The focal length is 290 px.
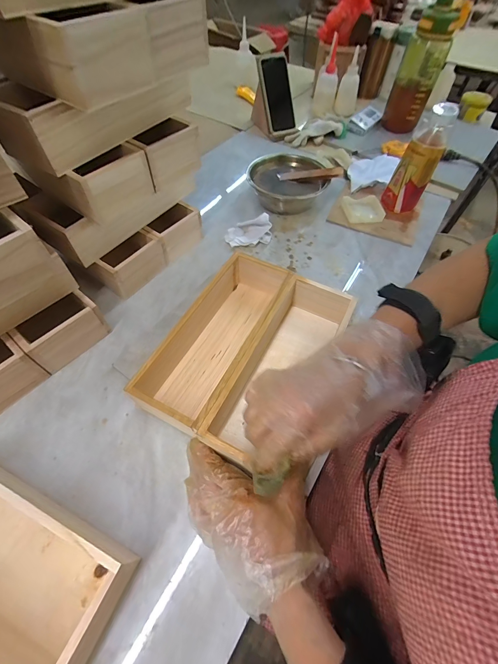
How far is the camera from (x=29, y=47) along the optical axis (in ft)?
0.962

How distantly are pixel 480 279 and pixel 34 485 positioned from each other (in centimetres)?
53.0

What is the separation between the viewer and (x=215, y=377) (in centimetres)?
41.1

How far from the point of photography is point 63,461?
354 millimetres

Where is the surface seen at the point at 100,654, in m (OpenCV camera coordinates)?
(-0.137, 0.296, 0.269)

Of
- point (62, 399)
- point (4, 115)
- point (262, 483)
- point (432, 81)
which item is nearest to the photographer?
point (262, 483)

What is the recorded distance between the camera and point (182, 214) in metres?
0.570

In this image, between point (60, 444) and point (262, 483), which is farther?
point (60, 444)

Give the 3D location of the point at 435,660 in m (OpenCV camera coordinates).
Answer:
(0.116, 0.205, 0.182)

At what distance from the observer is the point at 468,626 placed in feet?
0.553

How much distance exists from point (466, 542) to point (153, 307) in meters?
0.467

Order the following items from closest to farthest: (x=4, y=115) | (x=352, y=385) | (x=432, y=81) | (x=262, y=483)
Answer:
(x=352, y=385), (x=262, y=483), (x=4, y=115), (x=432, y=81)

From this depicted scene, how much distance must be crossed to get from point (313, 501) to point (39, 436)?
0.369m

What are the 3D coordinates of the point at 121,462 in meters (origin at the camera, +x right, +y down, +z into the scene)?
(-0.156, 0.159, 0.357)

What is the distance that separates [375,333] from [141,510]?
31.8 centimetres

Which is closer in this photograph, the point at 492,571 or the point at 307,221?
the point at 492,571

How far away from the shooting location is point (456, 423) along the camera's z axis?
22.5 cm

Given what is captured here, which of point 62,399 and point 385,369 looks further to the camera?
point 62,399

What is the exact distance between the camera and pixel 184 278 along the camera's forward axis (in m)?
0.536

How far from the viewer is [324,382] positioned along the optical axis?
244 mm

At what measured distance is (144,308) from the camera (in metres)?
0.497

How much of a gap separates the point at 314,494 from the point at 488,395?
0.271m

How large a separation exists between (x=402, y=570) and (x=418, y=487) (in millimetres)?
61
